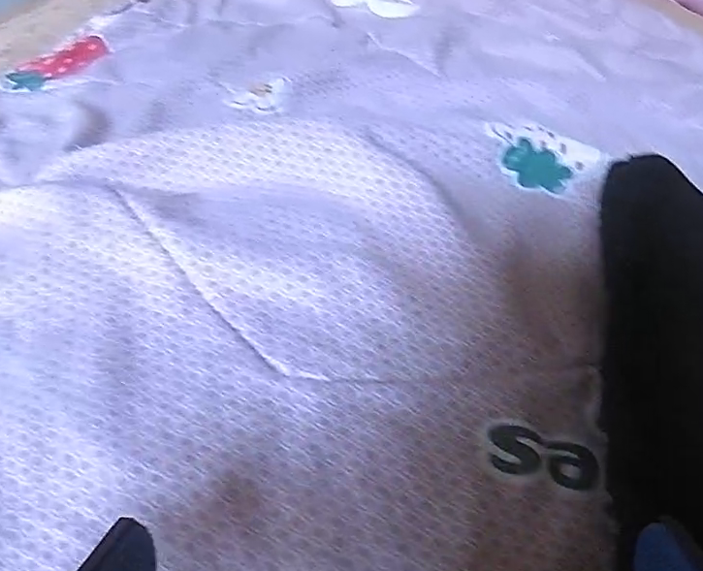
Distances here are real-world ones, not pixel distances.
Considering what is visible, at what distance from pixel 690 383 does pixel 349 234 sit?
127mm

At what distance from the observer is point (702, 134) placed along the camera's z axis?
13.54 inches

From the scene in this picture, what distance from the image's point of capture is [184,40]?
35.9 centimetres

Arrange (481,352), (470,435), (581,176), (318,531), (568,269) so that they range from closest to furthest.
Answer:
(318,531) → (470,435) → (481,352) → (568,269) → (581,176)

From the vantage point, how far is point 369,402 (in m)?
0.170

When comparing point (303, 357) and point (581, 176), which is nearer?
point (303, 357)

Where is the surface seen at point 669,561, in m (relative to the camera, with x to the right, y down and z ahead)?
(0.054, 0.046, 0.083)

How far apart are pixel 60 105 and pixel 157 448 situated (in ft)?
0.732

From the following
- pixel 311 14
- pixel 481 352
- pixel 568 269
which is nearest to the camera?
pixel 481 352

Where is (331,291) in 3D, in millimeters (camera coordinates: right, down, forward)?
(-7, 2, 199)

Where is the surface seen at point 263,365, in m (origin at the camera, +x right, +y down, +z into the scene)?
(-0.027, 0.024, 0.177)

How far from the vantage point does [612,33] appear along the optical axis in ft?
1.483

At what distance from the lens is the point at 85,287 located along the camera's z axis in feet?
0.634

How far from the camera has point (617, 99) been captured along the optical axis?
355mm

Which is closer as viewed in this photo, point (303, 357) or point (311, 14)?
point (303, 357)

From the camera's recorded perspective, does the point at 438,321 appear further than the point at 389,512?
Yes

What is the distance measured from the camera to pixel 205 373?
6.80 inches

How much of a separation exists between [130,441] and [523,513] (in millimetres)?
110

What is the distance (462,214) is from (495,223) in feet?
0.046

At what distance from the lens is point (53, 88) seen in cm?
30.1

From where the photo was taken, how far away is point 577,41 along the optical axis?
1.398 feet

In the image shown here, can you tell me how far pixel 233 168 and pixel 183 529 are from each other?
0.149 m

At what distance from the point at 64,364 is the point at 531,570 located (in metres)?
0.150
